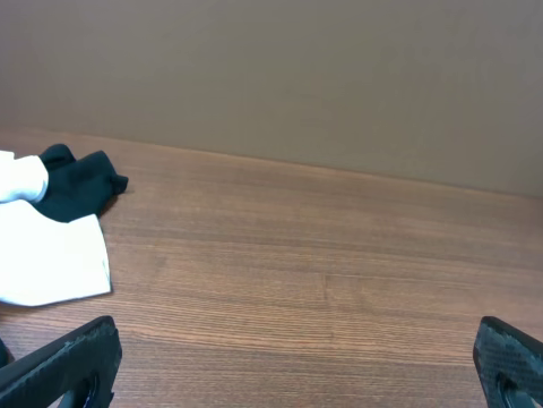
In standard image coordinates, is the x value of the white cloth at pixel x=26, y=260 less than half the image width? Yes
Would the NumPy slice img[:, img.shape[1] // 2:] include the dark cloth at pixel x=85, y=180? No
